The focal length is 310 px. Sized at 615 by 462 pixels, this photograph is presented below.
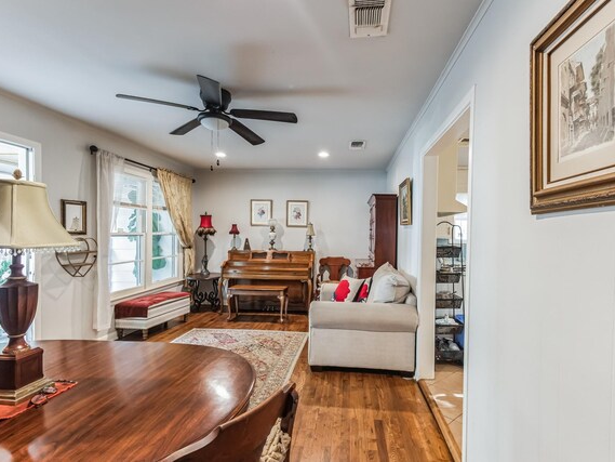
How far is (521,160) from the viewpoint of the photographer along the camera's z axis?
45.8 inches

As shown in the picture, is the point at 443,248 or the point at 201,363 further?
the point at 443,248

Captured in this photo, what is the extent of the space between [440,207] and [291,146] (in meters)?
2.06

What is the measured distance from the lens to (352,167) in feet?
17.4

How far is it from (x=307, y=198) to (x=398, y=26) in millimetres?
4119

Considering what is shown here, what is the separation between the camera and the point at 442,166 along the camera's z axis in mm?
3071

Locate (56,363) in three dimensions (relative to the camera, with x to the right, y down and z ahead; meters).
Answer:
(-1.05, 0.55, 1.36)

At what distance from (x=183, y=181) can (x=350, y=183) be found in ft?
9.45

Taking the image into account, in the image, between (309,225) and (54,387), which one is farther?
(309,225)

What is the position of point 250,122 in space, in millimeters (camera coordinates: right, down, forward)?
(-585, -1122, 3274)

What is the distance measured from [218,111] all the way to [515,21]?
6.35 feet

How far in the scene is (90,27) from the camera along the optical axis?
5.95 ft

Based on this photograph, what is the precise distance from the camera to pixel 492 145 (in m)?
1.42

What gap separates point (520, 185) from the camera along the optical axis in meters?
1.17

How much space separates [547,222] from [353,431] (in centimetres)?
184

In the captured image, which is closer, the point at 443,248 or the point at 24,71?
the point at 24,71

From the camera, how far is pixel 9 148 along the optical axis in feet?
9.67

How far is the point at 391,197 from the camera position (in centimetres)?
416

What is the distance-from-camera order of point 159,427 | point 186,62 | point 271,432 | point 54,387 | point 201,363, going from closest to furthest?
point 271,432, point 159,427, point 54,387, point 201,363, point 186,62

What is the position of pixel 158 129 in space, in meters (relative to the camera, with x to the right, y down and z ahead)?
(-1.68, -1.15, 3.64)

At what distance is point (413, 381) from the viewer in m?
2.82

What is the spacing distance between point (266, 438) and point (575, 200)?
101 cm

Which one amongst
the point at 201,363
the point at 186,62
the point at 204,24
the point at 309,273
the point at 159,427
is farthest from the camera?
the point at 309,273
